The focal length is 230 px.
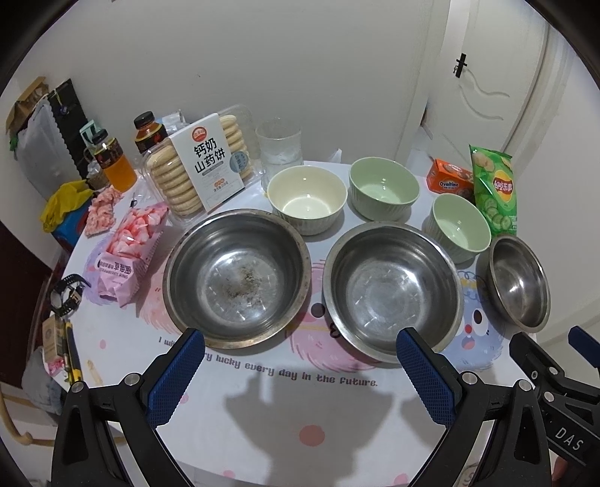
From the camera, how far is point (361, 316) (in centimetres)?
28.4

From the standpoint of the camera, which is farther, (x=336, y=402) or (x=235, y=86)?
(x=235, y=86)

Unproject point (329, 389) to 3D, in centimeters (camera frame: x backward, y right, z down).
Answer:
(-24.1, 3.2, 14.8)

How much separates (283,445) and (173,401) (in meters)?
0.212

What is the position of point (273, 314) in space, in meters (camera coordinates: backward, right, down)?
(-0.280, -0.034, 0.063)

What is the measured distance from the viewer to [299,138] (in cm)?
30.8

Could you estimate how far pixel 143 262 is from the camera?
28.2 cm

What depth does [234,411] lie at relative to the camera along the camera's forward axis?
22.7 centimetres

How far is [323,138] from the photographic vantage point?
37.34 inches

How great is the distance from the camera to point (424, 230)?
1.168 ft

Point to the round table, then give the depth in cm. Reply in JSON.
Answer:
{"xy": [300, 431], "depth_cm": 21.7}

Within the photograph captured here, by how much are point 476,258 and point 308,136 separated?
88.8cm

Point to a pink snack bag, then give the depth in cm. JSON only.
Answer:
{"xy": [128, 251], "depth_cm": 25.5}

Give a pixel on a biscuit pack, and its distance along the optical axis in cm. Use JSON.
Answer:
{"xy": [203, 165], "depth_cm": 31.5}

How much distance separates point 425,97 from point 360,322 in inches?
37.83

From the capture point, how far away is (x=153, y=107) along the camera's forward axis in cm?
76.2

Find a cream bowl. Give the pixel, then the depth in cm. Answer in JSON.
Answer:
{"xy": [306, 199], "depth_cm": 38.5}

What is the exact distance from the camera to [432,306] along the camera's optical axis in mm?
276

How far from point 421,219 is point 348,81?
71.0cm

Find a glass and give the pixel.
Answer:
(279,146)

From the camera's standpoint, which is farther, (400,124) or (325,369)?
(400,124)

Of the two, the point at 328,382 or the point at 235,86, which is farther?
the point at 235,86
